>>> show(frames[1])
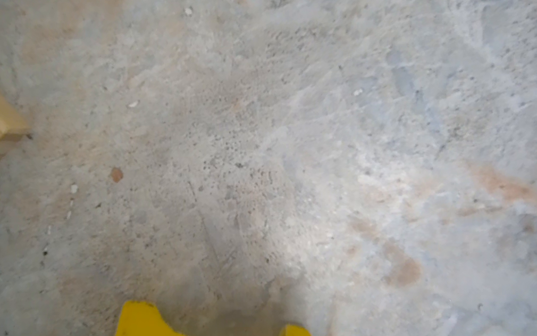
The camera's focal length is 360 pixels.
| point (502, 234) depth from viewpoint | 5.2 in |
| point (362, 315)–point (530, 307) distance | 2.5 in |
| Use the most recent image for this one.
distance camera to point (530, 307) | 5.5 in |
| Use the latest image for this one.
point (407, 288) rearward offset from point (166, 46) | 1.1 in |
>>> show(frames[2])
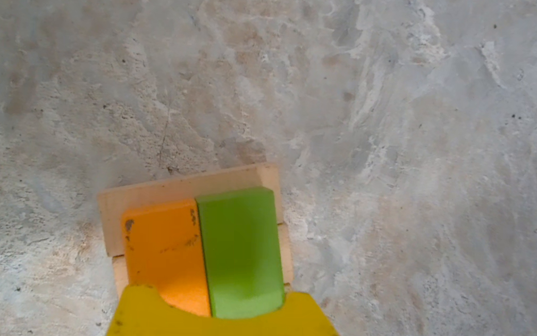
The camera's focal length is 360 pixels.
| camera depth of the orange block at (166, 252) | 5.0 in |
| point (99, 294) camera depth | 5.8 in |
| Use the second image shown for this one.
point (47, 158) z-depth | 5.4 in |
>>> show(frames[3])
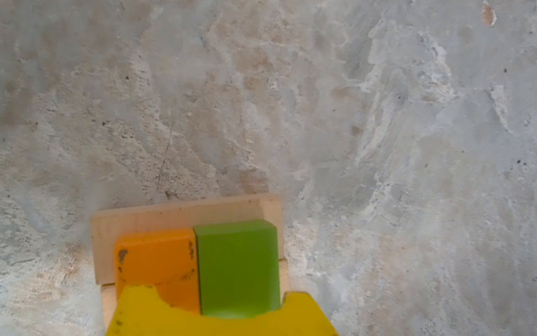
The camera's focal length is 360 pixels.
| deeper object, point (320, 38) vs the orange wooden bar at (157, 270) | Point (320, 38) |
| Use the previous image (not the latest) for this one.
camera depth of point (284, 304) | 4.1 in |
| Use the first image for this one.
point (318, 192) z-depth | 4.4 in |
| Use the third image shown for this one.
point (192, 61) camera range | 5.8 in |
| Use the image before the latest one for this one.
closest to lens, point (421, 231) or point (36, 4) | Point (36, 4) |
